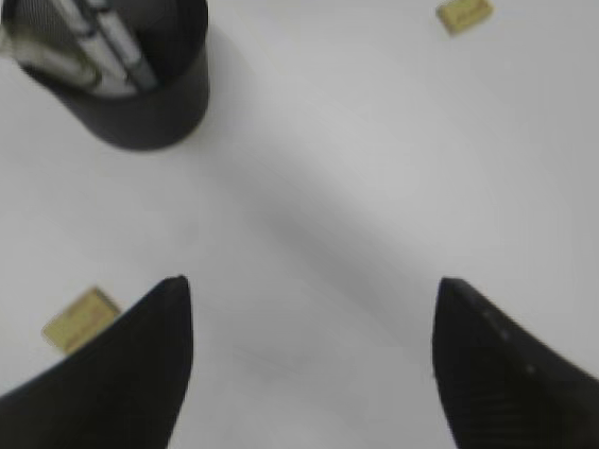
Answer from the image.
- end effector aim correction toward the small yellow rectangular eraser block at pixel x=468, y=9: Right by 104 millimeters, then up by 51 millimeters.
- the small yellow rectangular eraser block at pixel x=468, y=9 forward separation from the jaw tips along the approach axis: 251 millimeters.
